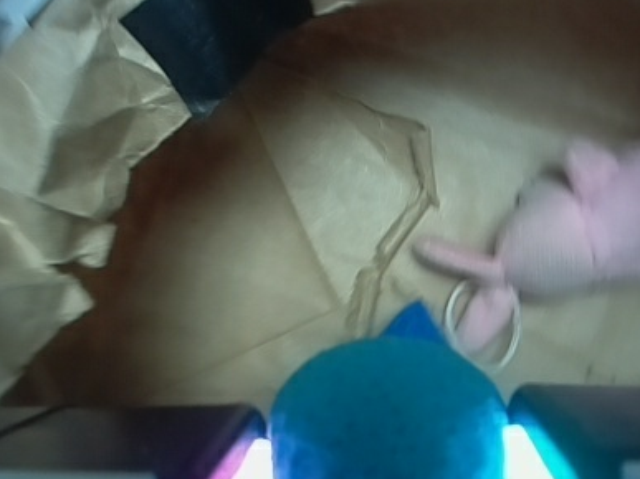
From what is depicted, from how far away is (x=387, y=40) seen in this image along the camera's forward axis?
0.21m

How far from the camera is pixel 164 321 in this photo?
8.26 inches

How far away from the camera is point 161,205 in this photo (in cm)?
21.3

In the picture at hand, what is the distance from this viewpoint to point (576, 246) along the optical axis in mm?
189

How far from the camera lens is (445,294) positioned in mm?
204

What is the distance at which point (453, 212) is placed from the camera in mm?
207

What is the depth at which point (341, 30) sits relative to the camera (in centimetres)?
21.6

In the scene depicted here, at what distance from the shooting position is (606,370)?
194 millimetres

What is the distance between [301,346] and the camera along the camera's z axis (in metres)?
0.21
